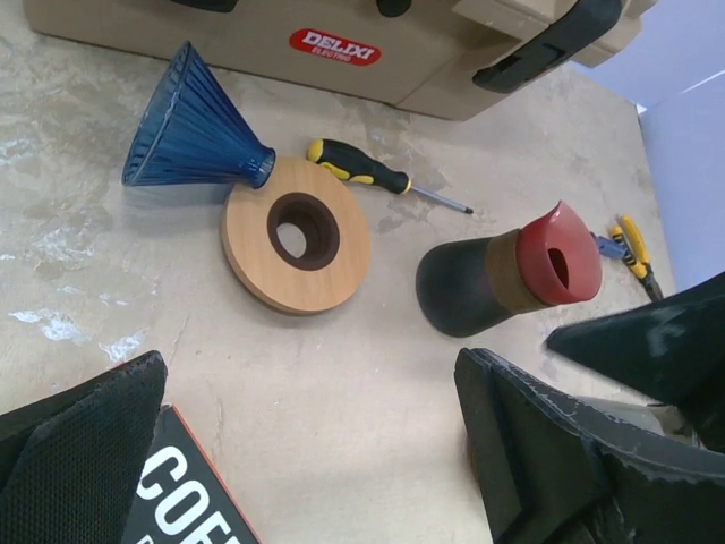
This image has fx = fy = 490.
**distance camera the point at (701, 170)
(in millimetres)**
Roughly 819 millimetres.

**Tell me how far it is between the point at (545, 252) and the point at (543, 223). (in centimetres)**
It's about 2.6 centimetres.

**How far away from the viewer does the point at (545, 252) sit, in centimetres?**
About 35.6 centimetres.

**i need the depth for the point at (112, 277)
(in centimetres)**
Estimated at 30.1 centimetres.

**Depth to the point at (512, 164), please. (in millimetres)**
Roughly 593 millimetres.

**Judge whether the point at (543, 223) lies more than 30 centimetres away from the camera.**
yes

